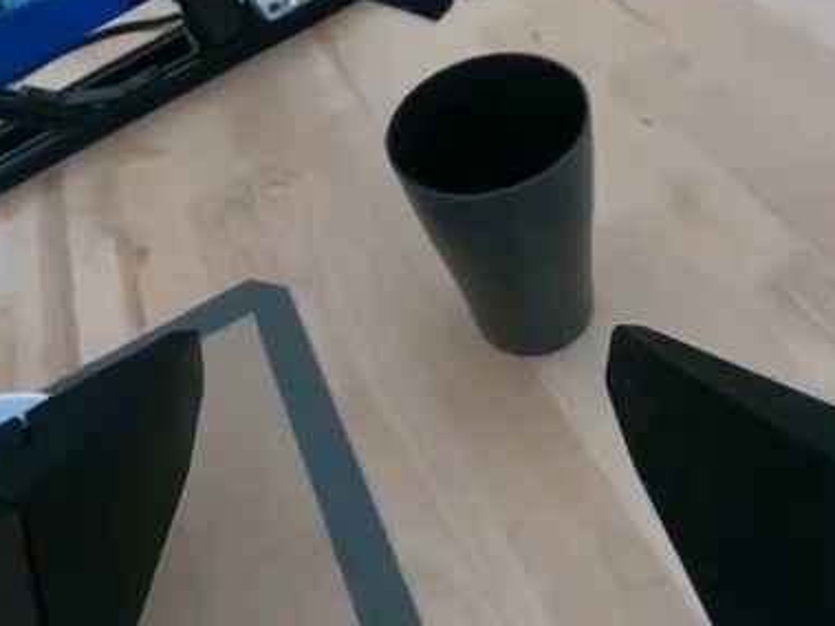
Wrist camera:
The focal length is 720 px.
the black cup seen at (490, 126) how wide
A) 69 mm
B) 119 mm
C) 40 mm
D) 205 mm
A)
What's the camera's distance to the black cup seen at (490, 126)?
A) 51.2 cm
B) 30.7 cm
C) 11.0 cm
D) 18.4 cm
B)
